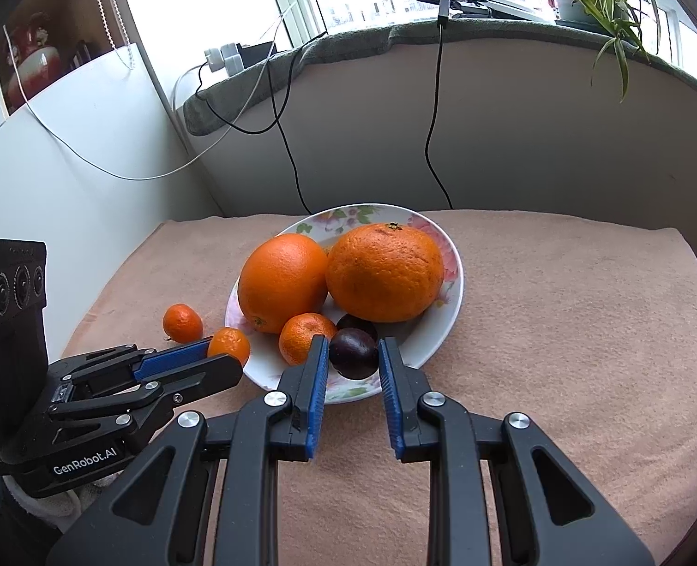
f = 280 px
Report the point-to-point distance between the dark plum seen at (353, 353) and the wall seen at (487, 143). I get 33.3 cm.
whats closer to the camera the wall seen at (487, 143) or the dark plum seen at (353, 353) It's the dark plum.
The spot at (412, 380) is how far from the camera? About 9.2 cm from the camera.
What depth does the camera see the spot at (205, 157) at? The camera is 49.2 cm from the spot at (205, 157).
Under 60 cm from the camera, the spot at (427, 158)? Yes.
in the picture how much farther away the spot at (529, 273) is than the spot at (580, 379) That's about 6.3 cm.
